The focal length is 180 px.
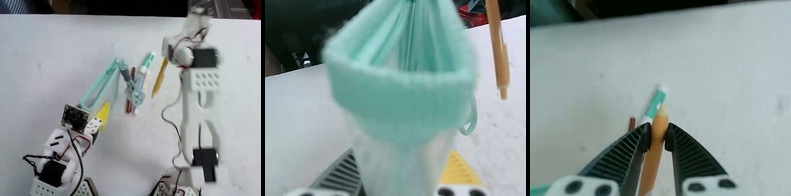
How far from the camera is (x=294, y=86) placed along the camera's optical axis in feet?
1.277

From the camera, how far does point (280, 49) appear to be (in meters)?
1.241

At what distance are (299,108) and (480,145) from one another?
0.308 metres

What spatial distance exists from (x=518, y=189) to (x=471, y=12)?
4.885 feet

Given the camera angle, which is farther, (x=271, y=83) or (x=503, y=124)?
(x=271, y=83)

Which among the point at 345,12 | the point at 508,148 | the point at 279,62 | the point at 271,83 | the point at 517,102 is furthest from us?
the point at 279,62

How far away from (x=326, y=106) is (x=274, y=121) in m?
0.089

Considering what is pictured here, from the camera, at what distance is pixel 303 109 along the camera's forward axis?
1.103ft

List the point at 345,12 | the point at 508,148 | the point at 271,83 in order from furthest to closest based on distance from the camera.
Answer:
the point at 345,12 > the point at 271,83 > the point at 508,148

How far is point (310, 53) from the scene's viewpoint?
608 mm

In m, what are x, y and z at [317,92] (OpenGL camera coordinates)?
(-0.154, 0.009, -0.368)

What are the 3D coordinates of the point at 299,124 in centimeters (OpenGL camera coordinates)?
(-16.0, -4.5, -30.9)

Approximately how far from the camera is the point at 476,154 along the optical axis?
0.807 feet

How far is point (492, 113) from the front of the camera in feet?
0.968

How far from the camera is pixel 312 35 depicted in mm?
546

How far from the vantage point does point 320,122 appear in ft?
1.010

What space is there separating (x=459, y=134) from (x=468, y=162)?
0.042 meters

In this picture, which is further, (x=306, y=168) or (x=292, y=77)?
(x=292, y=77)

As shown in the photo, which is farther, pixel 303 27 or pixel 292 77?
pixel 303 27

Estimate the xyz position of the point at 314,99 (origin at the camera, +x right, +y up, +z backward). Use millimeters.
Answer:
(-155, -4, -353)

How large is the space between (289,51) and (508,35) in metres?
1.304

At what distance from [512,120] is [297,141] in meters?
0.330

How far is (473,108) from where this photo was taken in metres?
0.304
